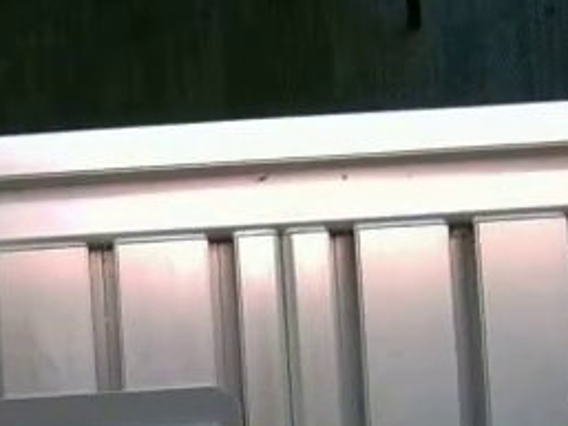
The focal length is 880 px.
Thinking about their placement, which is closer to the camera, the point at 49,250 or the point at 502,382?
the point at 49,250

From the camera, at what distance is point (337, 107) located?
3.778 ft

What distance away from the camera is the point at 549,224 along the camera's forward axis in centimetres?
31.1

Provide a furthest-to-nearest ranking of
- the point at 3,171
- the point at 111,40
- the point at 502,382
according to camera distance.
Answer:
1. the point at 111,40
2. the point at 502,382
3. the point at 3,171

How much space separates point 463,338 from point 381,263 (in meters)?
0.04

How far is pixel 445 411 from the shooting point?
0.30m

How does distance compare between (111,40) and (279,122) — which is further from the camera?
(111,40)

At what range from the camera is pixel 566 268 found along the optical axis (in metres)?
0.31

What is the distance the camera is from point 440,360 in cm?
29.9

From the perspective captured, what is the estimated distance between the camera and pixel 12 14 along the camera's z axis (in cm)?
109.3

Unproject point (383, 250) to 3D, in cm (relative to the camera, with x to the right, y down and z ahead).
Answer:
(3.2, 1.3, 30.1)

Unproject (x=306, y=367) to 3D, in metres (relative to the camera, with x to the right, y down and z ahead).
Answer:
(0.007, 0.051, 0.291)

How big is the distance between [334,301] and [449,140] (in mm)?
65

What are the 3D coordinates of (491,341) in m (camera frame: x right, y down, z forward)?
(0.068, 0.043, 0.303)

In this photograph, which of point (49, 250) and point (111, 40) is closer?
point (49, 250)

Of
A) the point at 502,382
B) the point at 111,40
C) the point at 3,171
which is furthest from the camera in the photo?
the point at 111,40

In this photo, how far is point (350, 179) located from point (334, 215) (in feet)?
0.04

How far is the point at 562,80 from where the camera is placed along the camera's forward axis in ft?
3.98

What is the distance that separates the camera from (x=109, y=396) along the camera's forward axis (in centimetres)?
27.2

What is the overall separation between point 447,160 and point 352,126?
1.33 inches

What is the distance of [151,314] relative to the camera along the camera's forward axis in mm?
284

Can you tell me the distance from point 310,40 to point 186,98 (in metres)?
0.17

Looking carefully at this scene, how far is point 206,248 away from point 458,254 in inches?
3.32
